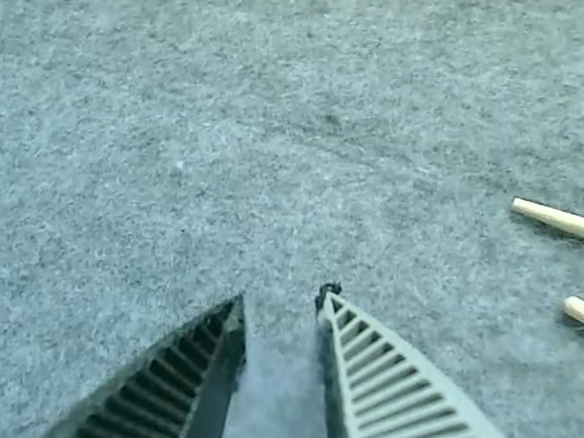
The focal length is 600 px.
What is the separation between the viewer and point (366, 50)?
251mm

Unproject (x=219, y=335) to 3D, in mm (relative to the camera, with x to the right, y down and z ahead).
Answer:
(-16, 26, 132)

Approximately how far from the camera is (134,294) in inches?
8.23

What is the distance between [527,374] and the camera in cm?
17.4

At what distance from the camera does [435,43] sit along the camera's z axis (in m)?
0.246

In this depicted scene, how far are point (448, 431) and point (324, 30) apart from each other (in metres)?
0.203

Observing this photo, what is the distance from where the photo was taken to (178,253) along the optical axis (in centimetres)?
21.5

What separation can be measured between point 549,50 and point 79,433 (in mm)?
216

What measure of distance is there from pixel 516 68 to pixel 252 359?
0.147 metres

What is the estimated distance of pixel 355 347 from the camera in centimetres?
12.0

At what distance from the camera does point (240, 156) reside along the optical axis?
233 mm

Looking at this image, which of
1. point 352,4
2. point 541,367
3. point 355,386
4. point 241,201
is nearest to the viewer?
point 355,386

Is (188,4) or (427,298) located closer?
(427,298)

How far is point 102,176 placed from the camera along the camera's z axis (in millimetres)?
240

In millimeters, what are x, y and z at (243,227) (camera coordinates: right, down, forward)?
(-18, 3, 215)

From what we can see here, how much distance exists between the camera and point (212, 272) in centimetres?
20.8

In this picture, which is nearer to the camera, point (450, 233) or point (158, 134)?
point (450, 233)

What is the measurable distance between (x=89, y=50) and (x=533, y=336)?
0.743 feet

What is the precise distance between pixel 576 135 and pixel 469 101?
0.039 m

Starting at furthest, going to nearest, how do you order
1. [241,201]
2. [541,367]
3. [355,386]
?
1. [241,201]
2. [541,367]
3. [355,386]

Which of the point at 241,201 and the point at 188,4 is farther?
the point at 188,4

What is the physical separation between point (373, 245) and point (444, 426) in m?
0.110

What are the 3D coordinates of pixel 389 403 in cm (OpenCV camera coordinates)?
(1.6, 3.1, 10.2)
